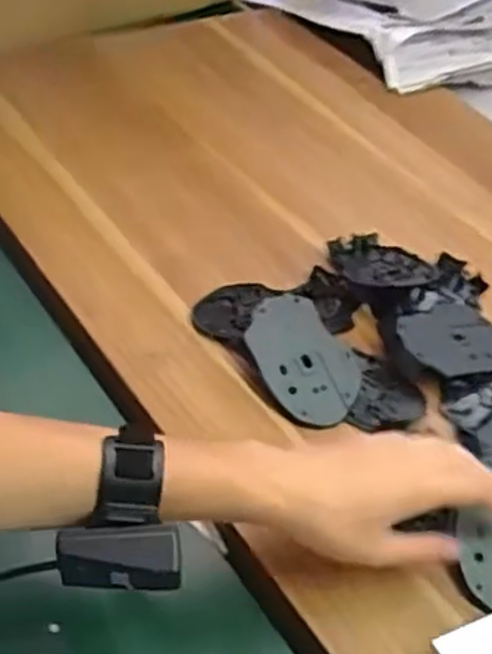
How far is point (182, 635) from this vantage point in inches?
21.76

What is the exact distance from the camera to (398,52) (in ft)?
3.49

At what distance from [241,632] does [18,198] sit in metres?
0.47

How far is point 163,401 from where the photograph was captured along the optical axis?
64.4 cm

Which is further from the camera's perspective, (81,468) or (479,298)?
(479,298)

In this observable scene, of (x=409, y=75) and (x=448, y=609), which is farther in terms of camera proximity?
(x=409, y=75)

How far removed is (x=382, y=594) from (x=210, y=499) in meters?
0.15

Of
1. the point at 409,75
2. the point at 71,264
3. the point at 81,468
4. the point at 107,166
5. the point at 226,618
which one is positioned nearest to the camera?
the point at 81,468

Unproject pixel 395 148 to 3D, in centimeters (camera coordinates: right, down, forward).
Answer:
(16.3, -19.5, 96.9)

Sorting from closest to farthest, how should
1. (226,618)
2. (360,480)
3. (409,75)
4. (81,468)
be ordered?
(81,468)
(360,480)
(226,618)
(409,75)

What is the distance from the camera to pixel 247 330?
64.9cm

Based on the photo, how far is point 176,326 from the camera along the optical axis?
0.69 metres

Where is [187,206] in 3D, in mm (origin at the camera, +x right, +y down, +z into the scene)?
(-64, -126, 886)

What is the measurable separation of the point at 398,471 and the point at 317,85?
0.64m

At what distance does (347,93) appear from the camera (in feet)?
3.38

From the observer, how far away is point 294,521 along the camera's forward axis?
48.0 cm

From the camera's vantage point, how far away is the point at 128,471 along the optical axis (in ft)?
1.50

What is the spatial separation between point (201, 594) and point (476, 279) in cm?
40.7

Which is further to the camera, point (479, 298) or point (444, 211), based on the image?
point (444, 211)

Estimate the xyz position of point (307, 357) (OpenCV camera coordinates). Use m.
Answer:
(0.047, 0.025, 0.651)

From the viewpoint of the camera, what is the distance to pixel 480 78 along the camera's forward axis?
115.3 centimetres

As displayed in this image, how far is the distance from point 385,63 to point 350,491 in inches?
27.72

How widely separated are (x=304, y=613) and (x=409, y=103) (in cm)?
71.9
